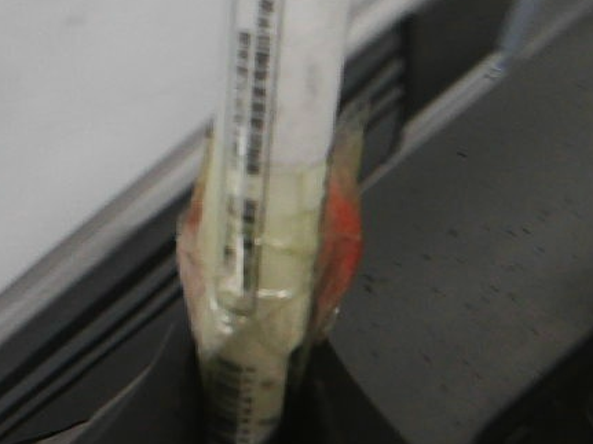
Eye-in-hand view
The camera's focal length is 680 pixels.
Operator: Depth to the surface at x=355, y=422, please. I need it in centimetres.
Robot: approx. 8.5 centimetres
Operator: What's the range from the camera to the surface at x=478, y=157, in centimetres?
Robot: approx. 110.1 centimetres
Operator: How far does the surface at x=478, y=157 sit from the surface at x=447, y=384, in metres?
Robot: approx. 0.353 metres
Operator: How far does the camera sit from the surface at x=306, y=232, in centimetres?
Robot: approx. 8.6 centimetres
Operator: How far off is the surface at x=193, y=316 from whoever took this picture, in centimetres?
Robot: approx. 9.9 centimetres
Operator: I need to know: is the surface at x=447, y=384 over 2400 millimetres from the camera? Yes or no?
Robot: no
